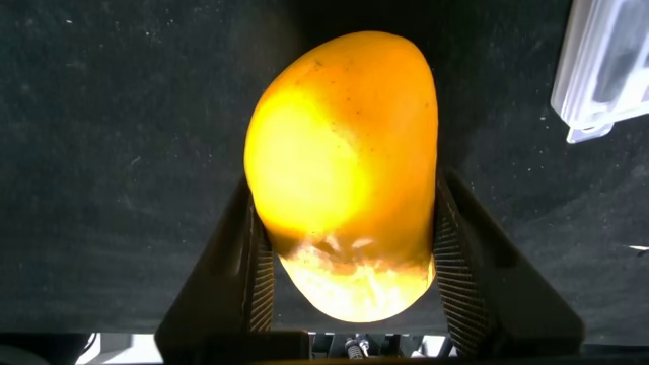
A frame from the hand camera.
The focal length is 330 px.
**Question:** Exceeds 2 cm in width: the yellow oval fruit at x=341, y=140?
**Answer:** Yes.

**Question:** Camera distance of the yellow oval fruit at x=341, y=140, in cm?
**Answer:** Close to 7.1 cm.

